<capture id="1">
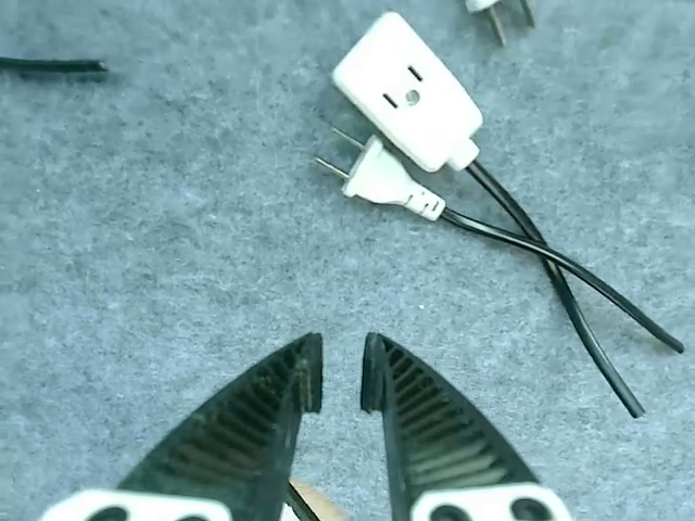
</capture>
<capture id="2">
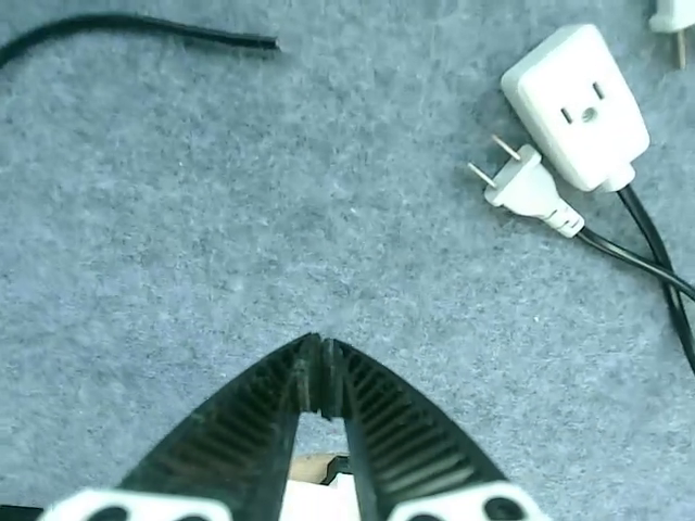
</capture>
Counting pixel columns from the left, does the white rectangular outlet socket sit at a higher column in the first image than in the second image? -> no
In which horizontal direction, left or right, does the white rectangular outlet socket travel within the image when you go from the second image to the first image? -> left
